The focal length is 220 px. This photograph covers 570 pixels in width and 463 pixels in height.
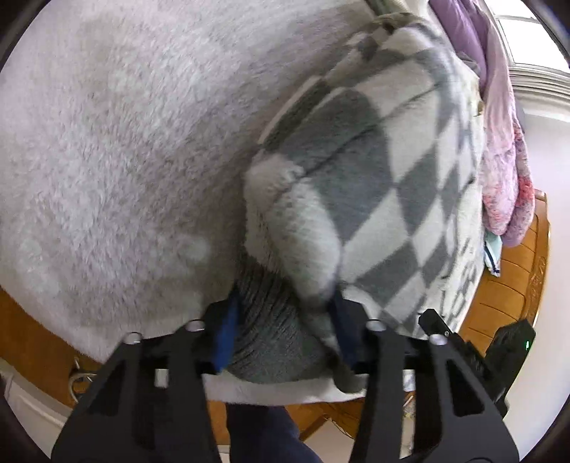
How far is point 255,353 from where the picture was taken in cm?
10.0

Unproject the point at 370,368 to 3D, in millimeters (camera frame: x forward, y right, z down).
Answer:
(61, 30, 48)

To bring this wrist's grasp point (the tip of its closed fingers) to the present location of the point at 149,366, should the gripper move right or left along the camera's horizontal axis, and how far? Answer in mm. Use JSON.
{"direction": "left", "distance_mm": 51}

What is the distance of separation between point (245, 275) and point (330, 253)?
42 millimetres

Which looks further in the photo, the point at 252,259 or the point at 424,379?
the point at 252,259

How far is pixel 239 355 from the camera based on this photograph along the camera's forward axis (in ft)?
0.325

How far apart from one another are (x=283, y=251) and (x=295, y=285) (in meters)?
0.018

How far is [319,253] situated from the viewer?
3.55 inches

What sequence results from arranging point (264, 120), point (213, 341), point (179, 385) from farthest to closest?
point (264, 120)
point (213, 341)
point (179, 385)

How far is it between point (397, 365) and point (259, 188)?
82 millimetres

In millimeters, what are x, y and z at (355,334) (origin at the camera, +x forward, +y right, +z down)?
(74, 27, 40)

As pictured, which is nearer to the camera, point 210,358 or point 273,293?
point 210,358

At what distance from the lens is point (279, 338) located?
0.102m

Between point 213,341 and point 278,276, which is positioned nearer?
point 213,341

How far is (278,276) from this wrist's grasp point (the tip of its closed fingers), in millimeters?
35

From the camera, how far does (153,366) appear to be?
0.201ft

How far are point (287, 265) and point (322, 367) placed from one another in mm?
86

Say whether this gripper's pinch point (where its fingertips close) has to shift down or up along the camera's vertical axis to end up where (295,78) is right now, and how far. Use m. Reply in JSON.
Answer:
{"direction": "up", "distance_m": 0.115}

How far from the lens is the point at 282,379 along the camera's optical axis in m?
0.112

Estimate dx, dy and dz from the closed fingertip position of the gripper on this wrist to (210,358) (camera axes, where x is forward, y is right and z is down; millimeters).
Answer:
(-69, -24, 8)

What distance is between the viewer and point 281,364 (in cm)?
10.7

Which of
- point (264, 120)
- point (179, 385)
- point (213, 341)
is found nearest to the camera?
point (179, 385)

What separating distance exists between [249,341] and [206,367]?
3.9 centimetres

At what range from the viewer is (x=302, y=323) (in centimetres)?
10.5

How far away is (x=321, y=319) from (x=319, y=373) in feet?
0.193

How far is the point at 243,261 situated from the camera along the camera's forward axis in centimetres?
10.5

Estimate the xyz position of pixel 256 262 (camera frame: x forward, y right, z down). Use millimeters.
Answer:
(100, -13, 15)
